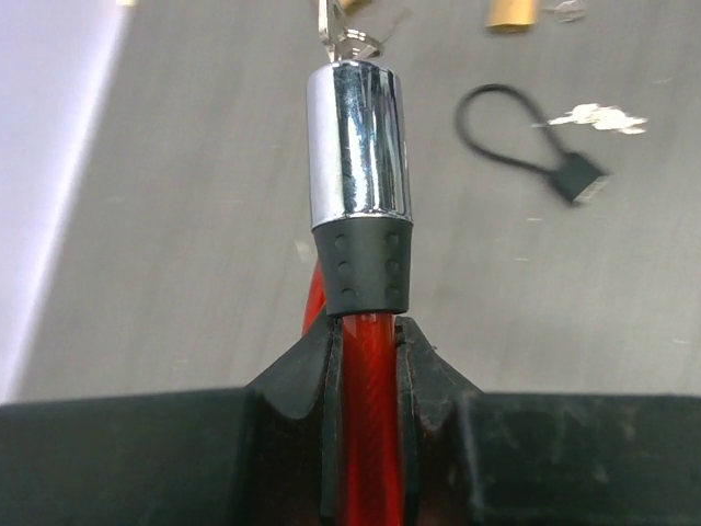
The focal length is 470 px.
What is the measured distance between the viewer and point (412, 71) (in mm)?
442

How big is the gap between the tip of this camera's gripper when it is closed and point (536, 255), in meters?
0.273

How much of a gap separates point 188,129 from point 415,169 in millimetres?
270

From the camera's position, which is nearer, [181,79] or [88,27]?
[181,79]

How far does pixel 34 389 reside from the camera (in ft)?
1.922

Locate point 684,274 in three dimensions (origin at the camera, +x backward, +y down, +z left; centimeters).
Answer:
(-33.5, 0.9, -25.1)

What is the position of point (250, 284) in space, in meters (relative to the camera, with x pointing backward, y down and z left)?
(-0.485, 0.021, 0.099)

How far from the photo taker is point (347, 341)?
111 millimetres

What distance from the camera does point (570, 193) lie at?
0.359 m

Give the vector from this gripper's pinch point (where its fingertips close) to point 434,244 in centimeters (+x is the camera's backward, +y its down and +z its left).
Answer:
(-26.5, -3.5, -6.6)

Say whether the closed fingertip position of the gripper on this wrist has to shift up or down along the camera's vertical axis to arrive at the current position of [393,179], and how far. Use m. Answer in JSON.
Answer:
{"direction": "up", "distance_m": 0.038}

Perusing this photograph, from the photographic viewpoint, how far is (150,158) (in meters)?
0.557

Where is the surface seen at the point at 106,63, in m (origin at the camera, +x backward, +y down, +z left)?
(-0.606, -0.247, 0.299)

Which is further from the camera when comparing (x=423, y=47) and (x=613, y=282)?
(x=423, y=47)

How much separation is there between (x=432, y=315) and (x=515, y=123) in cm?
18.1

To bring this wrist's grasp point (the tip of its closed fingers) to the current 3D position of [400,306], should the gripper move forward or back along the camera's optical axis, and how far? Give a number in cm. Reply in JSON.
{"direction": "back", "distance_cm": 4.0}

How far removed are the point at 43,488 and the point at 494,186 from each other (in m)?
0.403

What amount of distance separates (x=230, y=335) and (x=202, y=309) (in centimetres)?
4.5

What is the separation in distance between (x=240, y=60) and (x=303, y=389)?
514mm

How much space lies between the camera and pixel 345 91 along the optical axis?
4.37 inches

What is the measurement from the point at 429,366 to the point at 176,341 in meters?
0.465

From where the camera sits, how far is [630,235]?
353 mm

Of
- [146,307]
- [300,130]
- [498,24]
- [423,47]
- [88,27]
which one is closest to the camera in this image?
[498,24]

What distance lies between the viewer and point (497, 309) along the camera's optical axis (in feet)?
1.267

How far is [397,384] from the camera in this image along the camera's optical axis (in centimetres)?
10.3

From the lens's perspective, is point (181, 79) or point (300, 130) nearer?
point (300, 130)

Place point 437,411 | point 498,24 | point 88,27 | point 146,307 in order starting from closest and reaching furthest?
1. point 437,411
2. point 498,24
3. point 146,307
4. point 88,27
